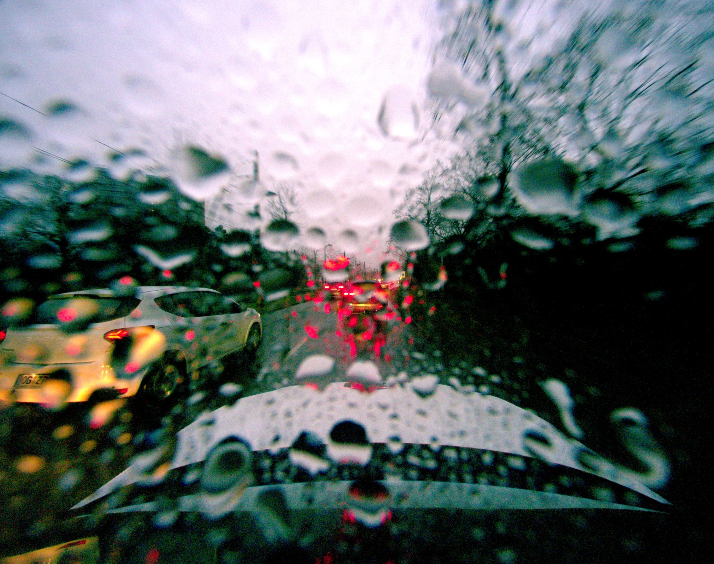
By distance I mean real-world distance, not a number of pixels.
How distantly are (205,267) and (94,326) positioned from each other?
313 inches

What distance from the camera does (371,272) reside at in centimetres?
1012

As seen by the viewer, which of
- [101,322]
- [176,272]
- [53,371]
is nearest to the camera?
[53,371]

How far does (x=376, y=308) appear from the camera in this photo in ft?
33.0

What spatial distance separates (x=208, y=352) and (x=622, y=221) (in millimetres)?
13609

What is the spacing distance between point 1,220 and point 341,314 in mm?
34090

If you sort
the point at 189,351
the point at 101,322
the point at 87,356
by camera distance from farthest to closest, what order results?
1. the point at 189,351
2. the point at 101,322
3. the point at 87,356

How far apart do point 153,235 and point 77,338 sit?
21.6 m

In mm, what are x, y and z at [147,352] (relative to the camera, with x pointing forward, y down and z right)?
(3087, 816, -2478)

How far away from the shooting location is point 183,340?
3.70m

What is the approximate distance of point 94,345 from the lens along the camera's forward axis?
262 cm

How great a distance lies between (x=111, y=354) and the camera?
2.70 m

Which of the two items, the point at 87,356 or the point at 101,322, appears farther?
the point at 101,322

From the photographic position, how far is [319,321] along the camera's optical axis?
32.7ft

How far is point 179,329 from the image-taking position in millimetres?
3687

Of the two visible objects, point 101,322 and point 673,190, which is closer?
point 101,322

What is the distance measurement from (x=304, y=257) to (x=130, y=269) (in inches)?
1218

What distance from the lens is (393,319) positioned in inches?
394

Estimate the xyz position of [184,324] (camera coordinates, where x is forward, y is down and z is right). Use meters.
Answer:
(3.80, 0.62, -2.52)

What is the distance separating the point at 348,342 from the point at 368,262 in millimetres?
3075

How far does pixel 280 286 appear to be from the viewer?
2991 inches

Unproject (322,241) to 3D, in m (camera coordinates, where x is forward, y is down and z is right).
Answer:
(30.06, -4.29, -4.45)

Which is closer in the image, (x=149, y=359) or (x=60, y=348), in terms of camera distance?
(x=60, y=348)
